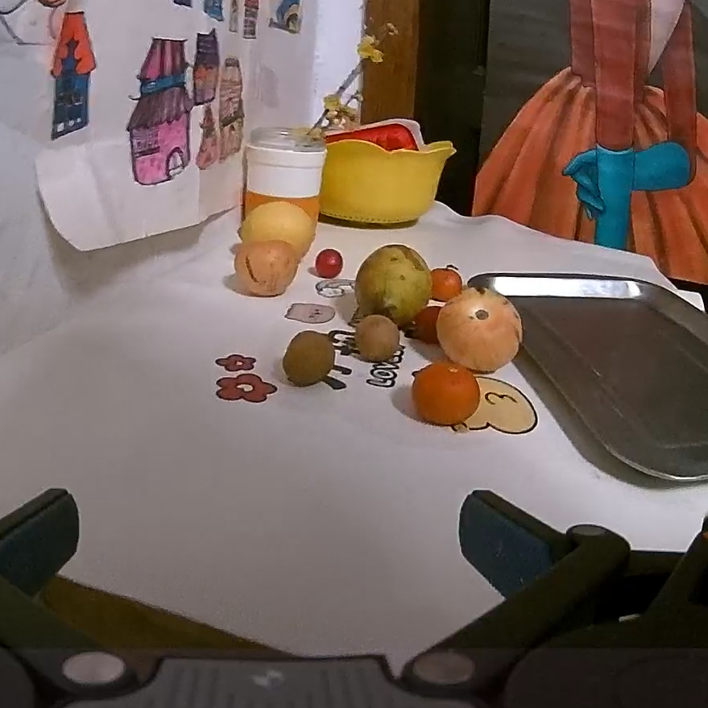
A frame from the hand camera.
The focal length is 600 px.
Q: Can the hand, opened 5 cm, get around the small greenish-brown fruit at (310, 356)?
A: Yes.
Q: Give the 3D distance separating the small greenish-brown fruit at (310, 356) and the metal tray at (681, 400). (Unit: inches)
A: Around 9.5 in.
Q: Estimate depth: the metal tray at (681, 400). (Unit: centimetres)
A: Estimated at 31.1 cm.
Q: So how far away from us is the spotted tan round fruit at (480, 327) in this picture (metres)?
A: Somewhere near 0.325 m.
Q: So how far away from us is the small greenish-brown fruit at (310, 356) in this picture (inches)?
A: Looks like 12.2 in.
